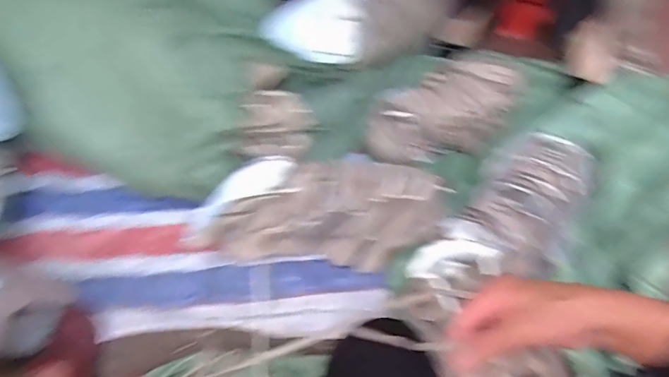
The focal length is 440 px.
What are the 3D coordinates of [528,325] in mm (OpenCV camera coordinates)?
(163, 115, 372)

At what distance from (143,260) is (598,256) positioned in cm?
92.9

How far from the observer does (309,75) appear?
3.356ft

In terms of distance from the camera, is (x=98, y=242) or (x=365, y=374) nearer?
(x=365, y=374)

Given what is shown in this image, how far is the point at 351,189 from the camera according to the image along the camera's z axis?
33.57 inches

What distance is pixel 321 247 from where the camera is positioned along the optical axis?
888 millimetres

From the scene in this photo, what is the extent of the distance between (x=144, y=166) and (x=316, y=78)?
435 mm

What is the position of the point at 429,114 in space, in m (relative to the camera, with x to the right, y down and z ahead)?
(0.197, -0.153, 0.916)

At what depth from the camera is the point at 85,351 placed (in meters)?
0.839

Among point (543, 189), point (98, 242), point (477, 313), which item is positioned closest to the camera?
point (477, 313)

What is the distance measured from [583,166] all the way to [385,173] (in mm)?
380

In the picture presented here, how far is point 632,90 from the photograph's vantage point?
1.089 m

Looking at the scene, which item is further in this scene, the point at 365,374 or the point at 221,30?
the point at 221,30

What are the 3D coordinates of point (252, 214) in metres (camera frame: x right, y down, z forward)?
(-0.157, 0.051, 0.843)

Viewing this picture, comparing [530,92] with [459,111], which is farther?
[530,92]

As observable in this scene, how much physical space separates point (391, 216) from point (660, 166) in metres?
0.682

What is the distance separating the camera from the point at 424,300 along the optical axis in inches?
19.74

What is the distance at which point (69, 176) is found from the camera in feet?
3.358

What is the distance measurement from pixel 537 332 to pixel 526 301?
0.025 metres

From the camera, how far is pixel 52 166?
1013mm

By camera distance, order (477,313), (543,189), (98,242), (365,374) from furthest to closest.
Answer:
(98,242), (543,189), (365,374), (477,313)

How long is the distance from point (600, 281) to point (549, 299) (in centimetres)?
61.4

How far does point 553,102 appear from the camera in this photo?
1060 mm
